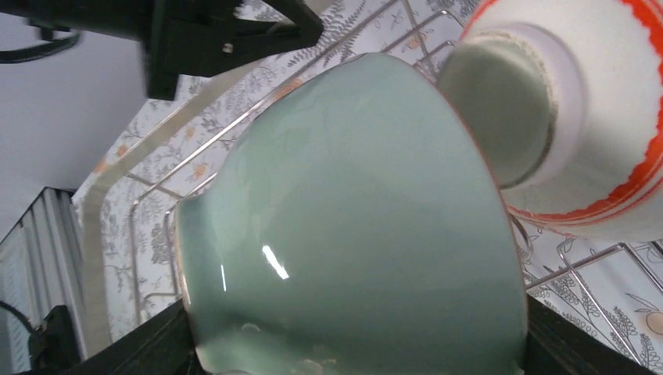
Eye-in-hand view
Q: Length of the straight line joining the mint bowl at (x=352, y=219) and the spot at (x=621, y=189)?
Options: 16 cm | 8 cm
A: 8 cm
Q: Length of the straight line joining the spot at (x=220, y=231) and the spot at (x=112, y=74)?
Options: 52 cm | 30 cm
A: 52 cm
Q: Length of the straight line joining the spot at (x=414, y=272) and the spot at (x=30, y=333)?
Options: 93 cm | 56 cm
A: 56 cm
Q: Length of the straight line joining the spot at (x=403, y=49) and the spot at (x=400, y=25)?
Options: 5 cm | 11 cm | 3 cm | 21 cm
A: 3 cm
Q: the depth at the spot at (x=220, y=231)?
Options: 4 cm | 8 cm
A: 8 cm
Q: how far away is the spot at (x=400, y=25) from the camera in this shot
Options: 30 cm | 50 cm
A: 30 cm
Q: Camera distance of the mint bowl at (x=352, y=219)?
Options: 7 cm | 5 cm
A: 7 cm
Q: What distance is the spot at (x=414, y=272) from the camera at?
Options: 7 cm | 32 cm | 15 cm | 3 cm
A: 7 cm
